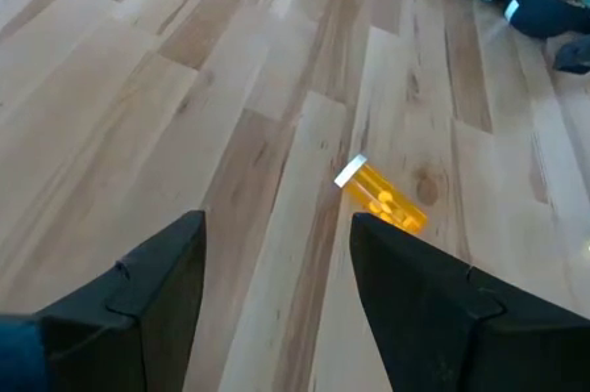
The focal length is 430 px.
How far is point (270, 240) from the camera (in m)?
0.27
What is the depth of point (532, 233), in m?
0.33
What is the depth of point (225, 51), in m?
0.37
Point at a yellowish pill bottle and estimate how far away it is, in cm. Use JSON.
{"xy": [360, 180], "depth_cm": 29.9}
